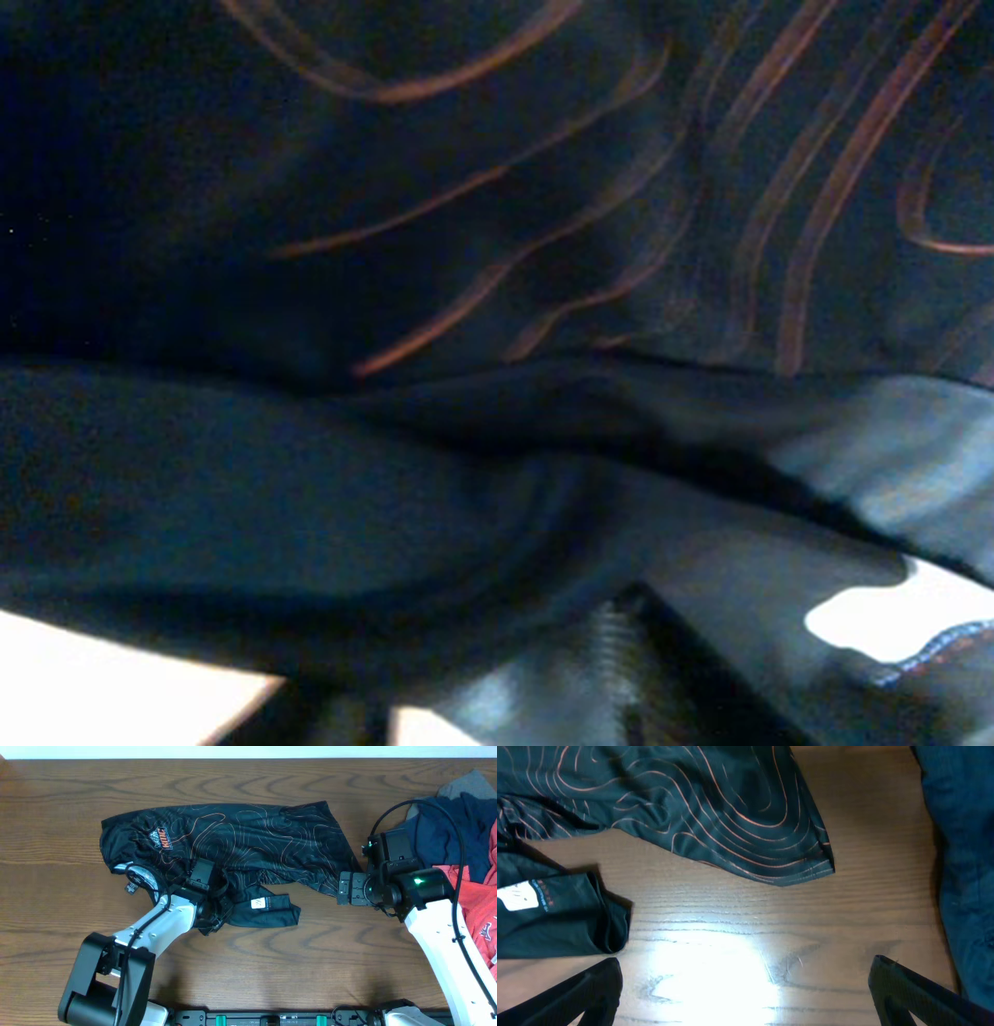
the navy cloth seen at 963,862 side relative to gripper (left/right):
right
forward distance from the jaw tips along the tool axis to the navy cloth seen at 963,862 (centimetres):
12.4
